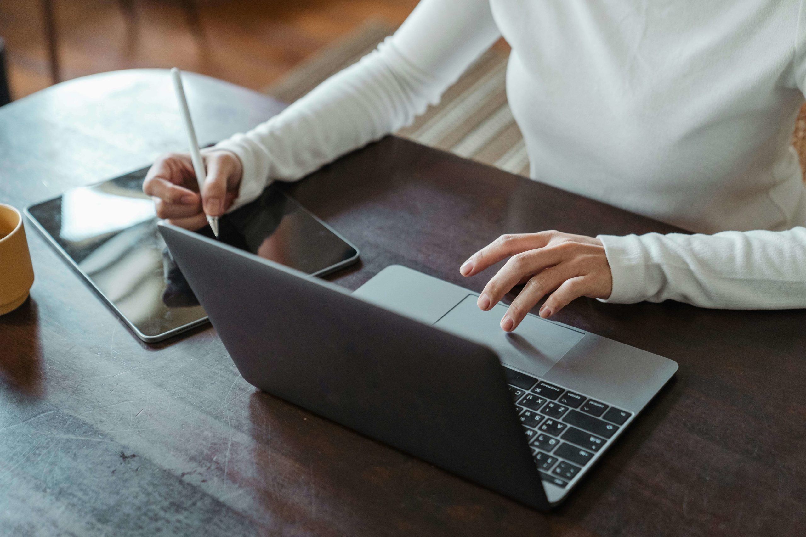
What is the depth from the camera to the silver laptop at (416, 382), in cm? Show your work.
Opposite edges: (158, 226), (651, 399)
Actual size parallel to the image plane ≈ 38.7 cm
Size in the image = √((651 − 158)² + (399 − 226)²) = 522 px
Focal length ≈ 720 px
Depth = focal length × actual size ÷ size in the image = 720 × 38.7 ÷ 522 = 53.4 cm
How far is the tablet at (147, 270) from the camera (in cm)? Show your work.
Opposite edges: (28, 209), (357, 257)
Actual size parallel to the image plane ≈ 39.0 cm
Size in the image = √((357 − 28)² + (257 − 209)²) = 332 px
Depth = focal length × actual size ÷ size in the image = 720 × 39.0 ÷ 332 = 84.6 cm
